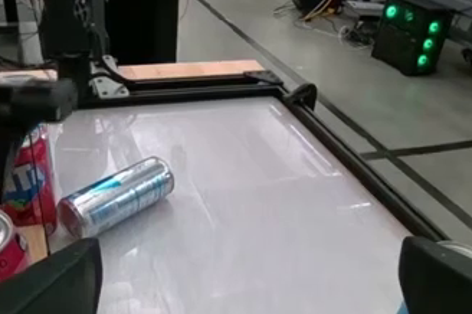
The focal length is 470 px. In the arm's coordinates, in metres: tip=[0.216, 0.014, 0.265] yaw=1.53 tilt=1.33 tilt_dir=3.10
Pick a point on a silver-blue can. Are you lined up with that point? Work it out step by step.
Silver-blue can: pixel (105, 202)
Going straight down, the gripper lands: below the image
Error right in the image ≈ -0.113 m
Error up in the image ≈ 0.326 m
Image right, in the arm's axes = (cos(yaw), sin(yaw)) = (cos(1.53), sin(1.53)) = (0.041, 0.999)
Image up, in the arm's axes = (-sin(yaw), cos(yaw)) = (-0.999, 0.041)
Move = error right × image right + error up × image up = -0.113 × (0.041, 0.999) + 0.326 × (-0.999, 0.041) = (-0.330, -0.100) m
New position = tip + move = (0.216, 0.014) + (-0.330, -0.100) = (-0.114, -0.086) m
Length of the move = √((-0.330)² + (-0.100)²) = 0.345 m
Lined up (within 0.02 m)? 0.345 ≥ 0.02, so no
